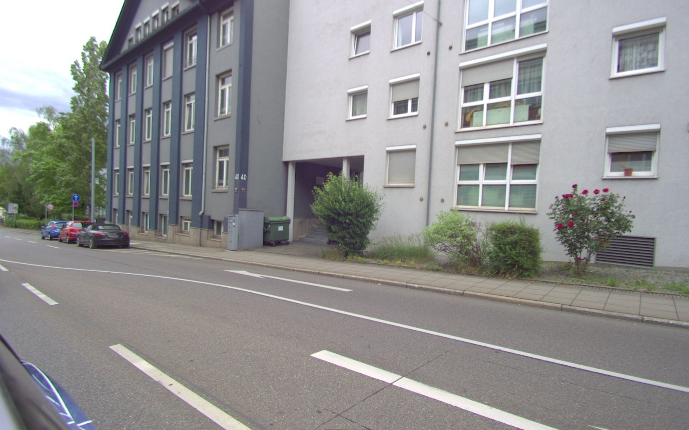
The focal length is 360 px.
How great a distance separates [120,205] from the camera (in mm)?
27871

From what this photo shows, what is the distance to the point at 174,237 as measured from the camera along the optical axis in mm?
21498

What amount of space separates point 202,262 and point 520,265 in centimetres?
1068

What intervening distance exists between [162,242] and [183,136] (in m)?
6.64

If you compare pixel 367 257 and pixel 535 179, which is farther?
pixel 367 257

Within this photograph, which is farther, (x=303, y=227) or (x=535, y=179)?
(x=303, y=227)

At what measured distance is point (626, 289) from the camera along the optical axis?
766 centimetres

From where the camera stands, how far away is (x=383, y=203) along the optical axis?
48.9 feet

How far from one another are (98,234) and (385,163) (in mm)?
15248

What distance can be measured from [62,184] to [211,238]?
2790cm

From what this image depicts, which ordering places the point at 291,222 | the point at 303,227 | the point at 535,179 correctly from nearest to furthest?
1. the point at 535,179
2. the point at 291,222
3. the point at 303,227

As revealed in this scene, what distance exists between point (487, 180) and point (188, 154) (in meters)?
16.4

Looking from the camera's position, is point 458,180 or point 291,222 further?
point 291,222

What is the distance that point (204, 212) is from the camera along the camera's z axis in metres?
19.6

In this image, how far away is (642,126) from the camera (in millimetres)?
9512

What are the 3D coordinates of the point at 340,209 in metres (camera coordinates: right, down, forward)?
(0.03, -0.14, 12.56)

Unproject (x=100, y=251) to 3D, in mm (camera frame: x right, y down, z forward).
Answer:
(-11726, 1823, 17597)

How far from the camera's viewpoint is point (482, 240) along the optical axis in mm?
10122

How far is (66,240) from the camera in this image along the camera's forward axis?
23.0 meters

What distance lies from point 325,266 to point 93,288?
6.28 m

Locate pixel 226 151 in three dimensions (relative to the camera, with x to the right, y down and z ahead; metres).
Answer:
(-6.50, -3.50, 20.68)

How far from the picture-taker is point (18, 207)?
200ft

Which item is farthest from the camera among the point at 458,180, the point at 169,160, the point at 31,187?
the point at 31,187
